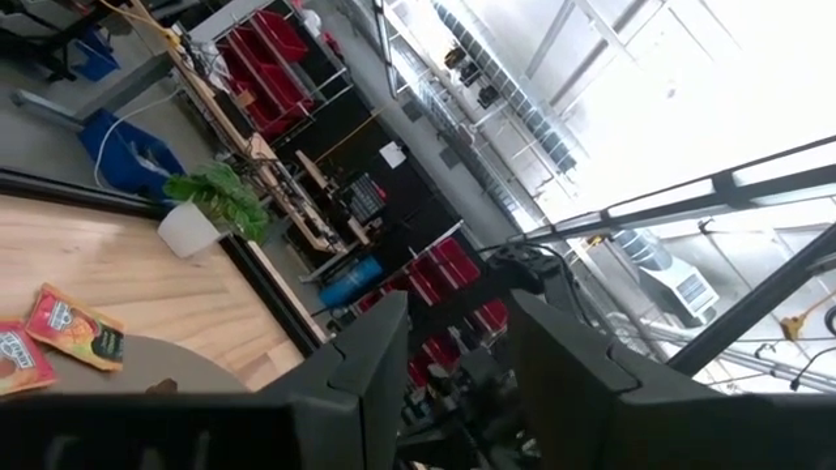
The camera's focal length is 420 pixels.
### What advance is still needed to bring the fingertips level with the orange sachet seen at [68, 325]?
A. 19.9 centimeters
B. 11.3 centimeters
A

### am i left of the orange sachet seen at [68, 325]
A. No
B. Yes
A

